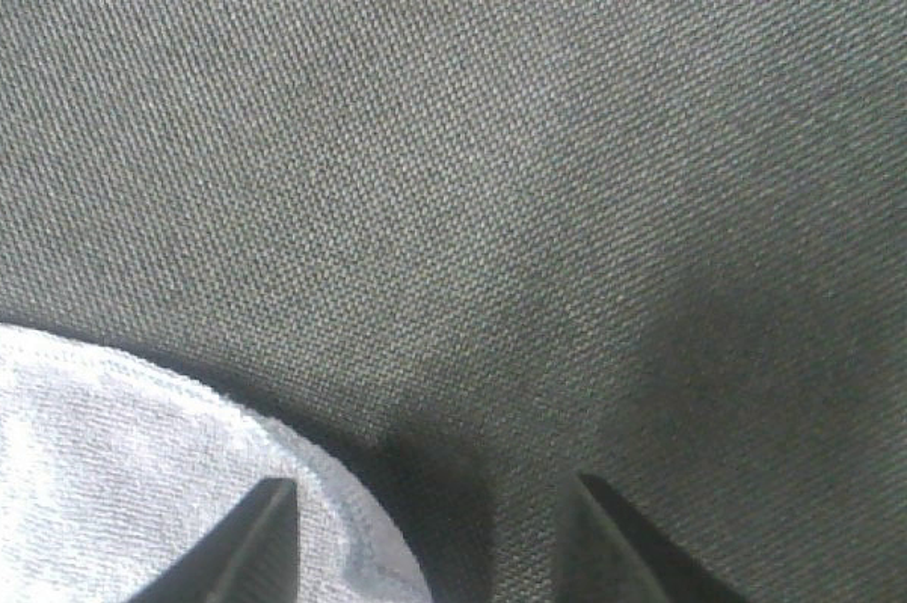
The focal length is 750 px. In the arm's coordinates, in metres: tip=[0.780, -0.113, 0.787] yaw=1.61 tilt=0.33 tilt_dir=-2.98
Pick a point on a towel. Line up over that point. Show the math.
Towel: at (94, 498)
Going straight down, the gripper lands at: (428, 480)
Error right in the image: about -0.075 m
Error up in the image: about -0.008 m
Image right, in the arm's axes = (cos(yaw), sin(yaw)) = (cos(1.61), sin(1.61)) = (-0.039, 0.999)
Image up, in the arm's axes = (-sin(yaw), cos(yaw)) = (-0.999, -0.039)
Move = error right * image right + error up * image up = -0.075 * (-0.039, 0.999) + (-0.008) * (-0.999, -0.039) = (0.011, -0.075) m
New position = tip + move = (0.780, -0.113) + (0.011, -0.075) = (0.791, -0.188) m
Distance to move = sqrt(0.011^2 + (-0.075)^2) = 0.076 m
Lined up to begin with (within 0.02 m)? 0.076 >= 0.02, so no
